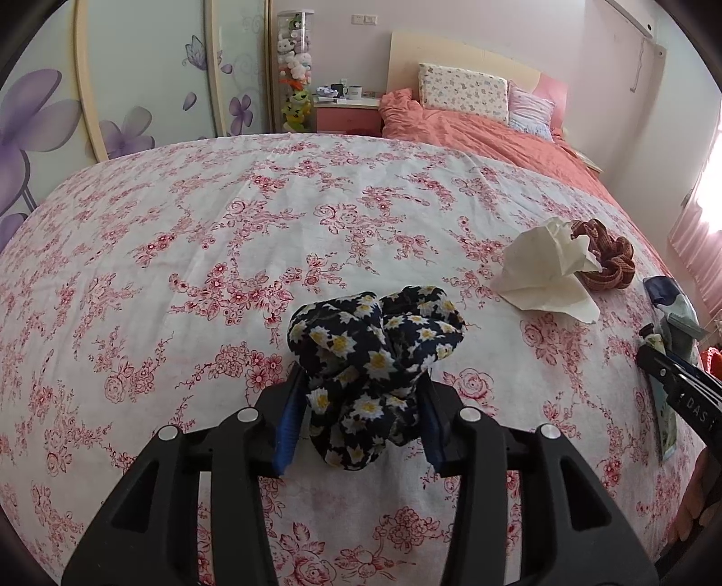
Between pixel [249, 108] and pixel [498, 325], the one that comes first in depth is pixel [498, 325].
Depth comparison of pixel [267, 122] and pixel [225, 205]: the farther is pixel [267, 122].
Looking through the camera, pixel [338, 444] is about 8.8 cm away.
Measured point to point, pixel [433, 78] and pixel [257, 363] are 199.3 cm apart.
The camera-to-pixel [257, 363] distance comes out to 12.6 cm.
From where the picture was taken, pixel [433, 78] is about 137.6 cm away.
